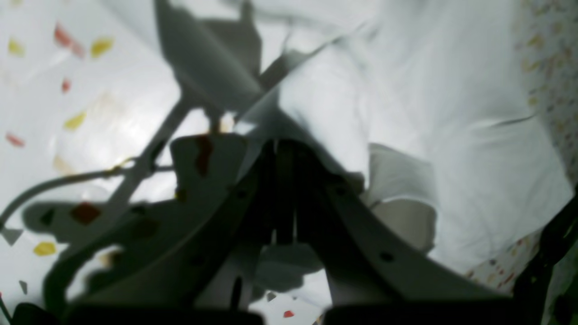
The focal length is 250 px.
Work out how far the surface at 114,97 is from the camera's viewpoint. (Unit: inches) 4.1
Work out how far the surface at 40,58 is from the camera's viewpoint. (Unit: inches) 3.6
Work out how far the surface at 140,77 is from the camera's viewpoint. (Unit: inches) 4.2
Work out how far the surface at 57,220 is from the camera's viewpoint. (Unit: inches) 4.2
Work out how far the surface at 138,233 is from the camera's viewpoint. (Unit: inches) 4.8
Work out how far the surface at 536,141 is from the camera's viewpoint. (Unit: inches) 9.6
